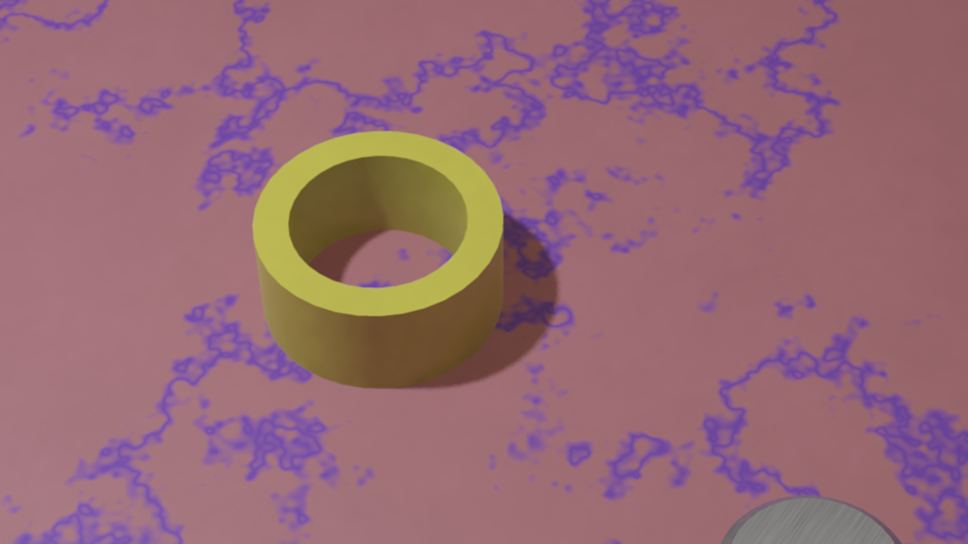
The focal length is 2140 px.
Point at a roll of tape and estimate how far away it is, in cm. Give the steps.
Location: (372, 199)
Endpoints: (376, 131), (380, 387)
Apparent size = sqrt((380 - 376)^2 + (387 - 131)^2) = 256 px
Physical size ≈ 11.5 cm
Distance from the camera = focal length * physical size / apparent size = 2140 * 11.5 / 256 = 96.1 cm
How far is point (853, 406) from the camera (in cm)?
89.8
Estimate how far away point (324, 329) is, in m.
0.884
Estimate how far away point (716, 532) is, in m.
0.857
